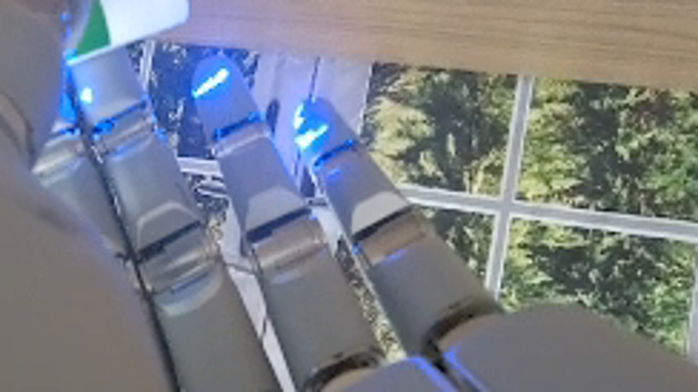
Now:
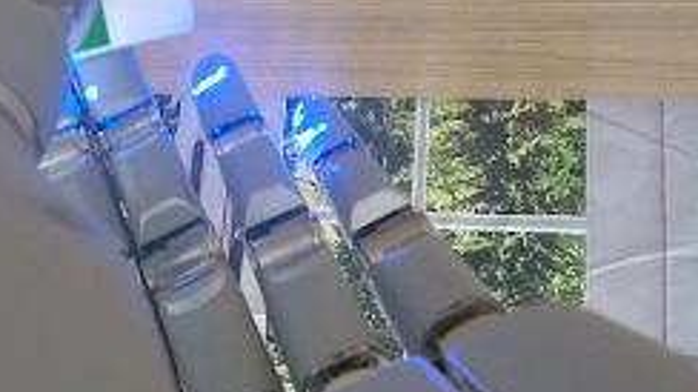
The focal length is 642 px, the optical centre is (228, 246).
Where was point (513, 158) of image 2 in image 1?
[622, 151]
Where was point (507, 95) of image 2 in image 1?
[624, 80]
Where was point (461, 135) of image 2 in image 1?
[566, 121]
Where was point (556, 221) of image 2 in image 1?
[666, 226]
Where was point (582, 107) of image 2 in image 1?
out of view
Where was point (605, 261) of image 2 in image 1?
out of view
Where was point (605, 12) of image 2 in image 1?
out of view
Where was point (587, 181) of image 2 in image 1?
out of view
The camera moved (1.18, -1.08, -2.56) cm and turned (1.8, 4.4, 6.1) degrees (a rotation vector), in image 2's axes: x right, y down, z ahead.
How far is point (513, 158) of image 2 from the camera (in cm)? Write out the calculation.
In image 1: (622, 151)
Lens distortion: small, but non-square pixels can throw off triangulation
Estimated depth ~ 47.4 cm
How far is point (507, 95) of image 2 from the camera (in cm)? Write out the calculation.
In image 1: (624, 80)
Lens distortion: small, but non-square pixels can throw off triangulation
Estimated depth ~ 47.5 cm
